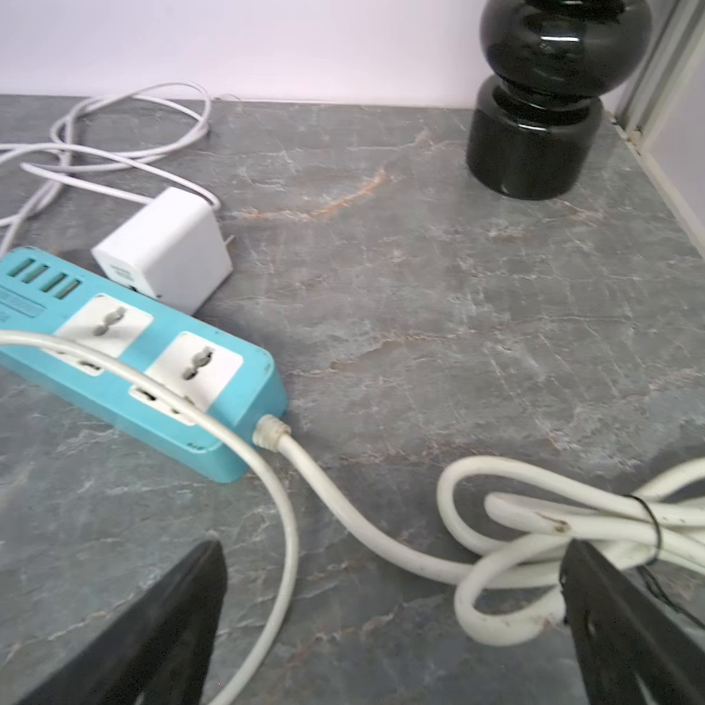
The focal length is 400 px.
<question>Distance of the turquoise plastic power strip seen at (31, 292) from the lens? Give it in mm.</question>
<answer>188 mm</answer>
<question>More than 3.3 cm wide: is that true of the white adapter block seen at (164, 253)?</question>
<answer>yes</answer>
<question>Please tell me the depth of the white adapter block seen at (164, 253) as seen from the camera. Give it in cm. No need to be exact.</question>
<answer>19 cm</answer>
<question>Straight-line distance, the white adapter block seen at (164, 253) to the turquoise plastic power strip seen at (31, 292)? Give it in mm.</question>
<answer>65 mm</answer>
